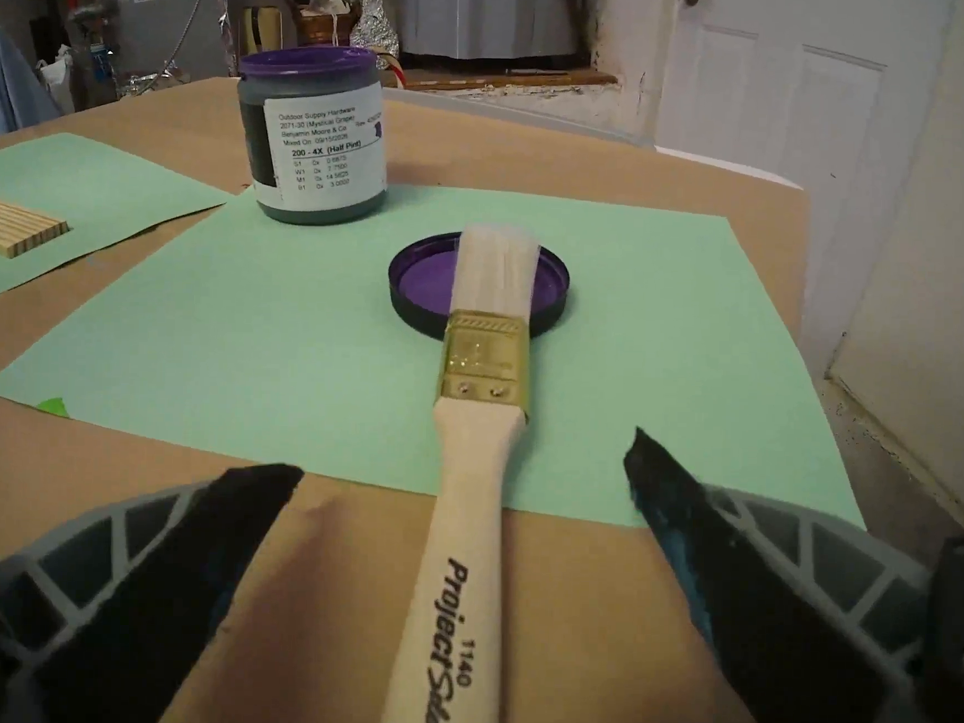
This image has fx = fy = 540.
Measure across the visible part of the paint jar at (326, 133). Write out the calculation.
Actual span ≈ 6.7 cm
Edge pixels: (247, 144), (382, 126)
Apparent span = sqrt((382 - 247)^2 + (144 - 126)^2) = 136 px
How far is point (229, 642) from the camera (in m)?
0.105
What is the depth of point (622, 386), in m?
0.177
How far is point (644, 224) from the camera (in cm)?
28.4
